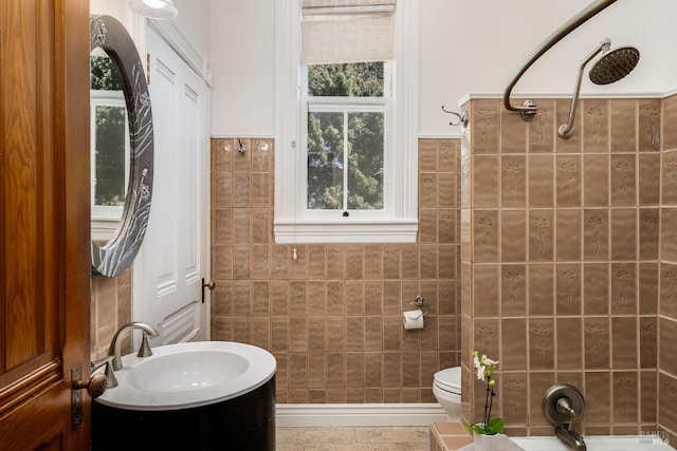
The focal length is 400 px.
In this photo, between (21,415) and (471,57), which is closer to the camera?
(21,415)

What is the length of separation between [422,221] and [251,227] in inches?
41.6

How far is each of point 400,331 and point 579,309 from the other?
112 cm

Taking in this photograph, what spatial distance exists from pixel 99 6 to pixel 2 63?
2.61 ft

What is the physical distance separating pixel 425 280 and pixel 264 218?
41.9 inches

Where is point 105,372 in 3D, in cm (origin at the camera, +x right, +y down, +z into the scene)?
(-62, 39, 108)

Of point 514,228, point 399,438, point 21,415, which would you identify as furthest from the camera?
point 399,438

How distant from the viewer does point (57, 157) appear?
2.49 ft

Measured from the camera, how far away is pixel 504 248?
1.55 m

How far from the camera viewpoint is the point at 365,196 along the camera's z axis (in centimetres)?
260

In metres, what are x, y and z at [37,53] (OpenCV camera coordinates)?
(-0.53, -0.30, 0.71)

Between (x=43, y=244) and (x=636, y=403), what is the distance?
202cm

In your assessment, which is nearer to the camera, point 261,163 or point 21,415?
point 21,415

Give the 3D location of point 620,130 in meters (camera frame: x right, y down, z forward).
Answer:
(1.10, -0.37, 1.56)

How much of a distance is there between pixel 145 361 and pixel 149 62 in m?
1.15

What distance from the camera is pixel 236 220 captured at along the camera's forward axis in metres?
2.46

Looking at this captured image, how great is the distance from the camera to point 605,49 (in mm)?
1369

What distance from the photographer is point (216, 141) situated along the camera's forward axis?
245 centimetres

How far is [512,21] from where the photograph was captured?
8.32 ft

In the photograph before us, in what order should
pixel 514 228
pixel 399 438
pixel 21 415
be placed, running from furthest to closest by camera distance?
pixel 399 438, pixel 514 228, pixel 21 415

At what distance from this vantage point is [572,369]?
157 centimetres

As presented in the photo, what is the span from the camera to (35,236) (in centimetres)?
71
